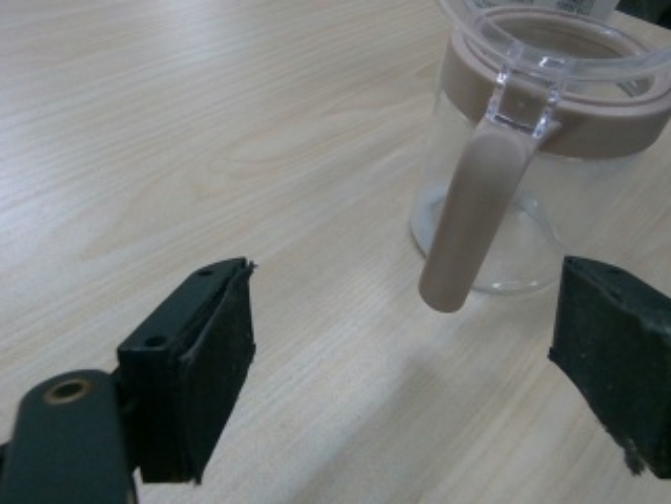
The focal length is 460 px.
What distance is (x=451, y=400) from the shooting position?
16.4 cm

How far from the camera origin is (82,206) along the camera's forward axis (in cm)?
22.0

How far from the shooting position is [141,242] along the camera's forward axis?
208mm

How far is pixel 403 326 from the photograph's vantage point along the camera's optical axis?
0.18 m

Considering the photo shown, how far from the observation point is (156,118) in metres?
0.27

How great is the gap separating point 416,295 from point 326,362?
0.05 meters

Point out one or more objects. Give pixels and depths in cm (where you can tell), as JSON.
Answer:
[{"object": "handle", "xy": [470, 221], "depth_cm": 13.1}, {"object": "jar", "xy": [542, 158]}]

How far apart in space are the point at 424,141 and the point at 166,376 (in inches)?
9.12

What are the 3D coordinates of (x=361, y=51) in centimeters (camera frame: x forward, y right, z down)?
(34.4, 2.0, -15.2)

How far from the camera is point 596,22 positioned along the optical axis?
0.17 m

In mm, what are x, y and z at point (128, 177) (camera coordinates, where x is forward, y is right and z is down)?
(236, -103, -37)

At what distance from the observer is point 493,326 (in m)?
0.18

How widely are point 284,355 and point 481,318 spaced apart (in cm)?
8.3

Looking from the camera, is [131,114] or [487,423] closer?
[487,423]

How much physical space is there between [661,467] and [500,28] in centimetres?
15.7

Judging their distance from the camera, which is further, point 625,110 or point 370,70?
point 370,70

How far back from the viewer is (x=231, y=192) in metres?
0.23
